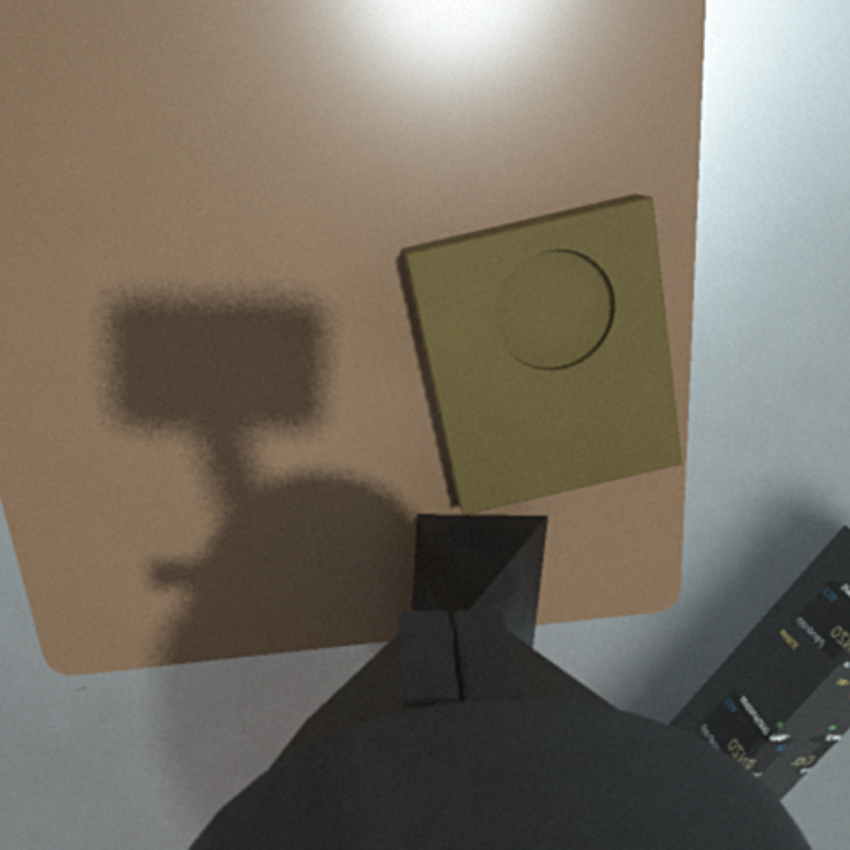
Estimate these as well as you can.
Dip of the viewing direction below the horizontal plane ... 70 deg
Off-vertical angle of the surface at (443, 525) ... 0 deg
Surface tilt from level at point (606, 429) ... 0 deg
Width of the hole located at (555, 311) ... 0.03 m
